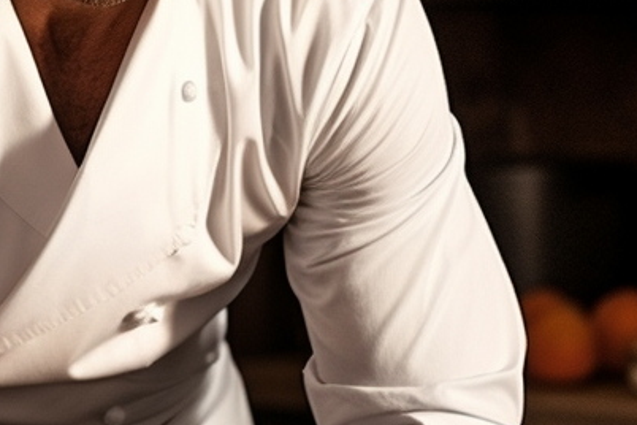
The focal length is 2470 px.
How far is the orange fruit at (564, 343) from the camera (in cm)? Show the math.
Endpoints: (558, 293), (558, 384)
Real size ≈ 13.2 cm
Apparent size = 384 - 293 = 91 px
Depth = focal length * real size / apparent size = 2470 * 13.2 / 91 = 358.3 cm
